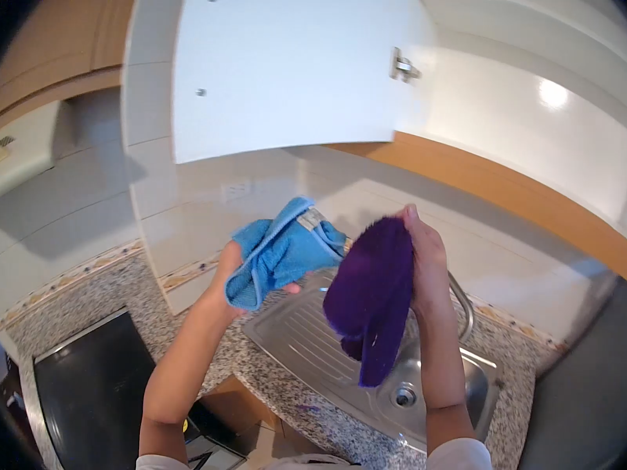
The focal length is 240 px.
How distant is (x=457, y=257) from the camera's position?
0.658 metres

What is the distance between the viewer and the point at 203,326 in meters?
0.231

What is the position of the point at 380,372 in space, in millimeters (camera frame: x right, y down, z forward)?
(71, 149, 221)

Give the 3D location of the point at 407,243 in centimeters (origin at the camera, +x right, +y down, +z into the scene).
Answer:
(8.9, 0.9, 21.8)

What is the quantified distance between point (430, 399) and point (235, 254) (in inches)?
13.16

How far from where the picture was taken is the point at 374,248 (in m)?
0.215

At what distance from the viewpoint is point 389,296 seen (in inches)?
8.20

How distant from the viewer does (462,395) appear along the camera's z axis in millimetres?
249

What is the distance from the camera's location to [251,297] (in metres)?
0.230

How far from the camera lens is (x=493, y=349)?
634 mm

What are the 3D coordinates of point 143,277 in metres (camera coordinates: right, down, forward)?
(-0.727, 0.181, 0.824)

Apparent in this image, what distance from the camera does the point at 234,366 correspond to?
0.599m

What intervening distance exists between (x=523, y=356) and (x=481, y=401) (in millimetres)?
265

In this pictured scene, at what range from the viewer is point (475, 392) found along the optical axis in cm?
51.9
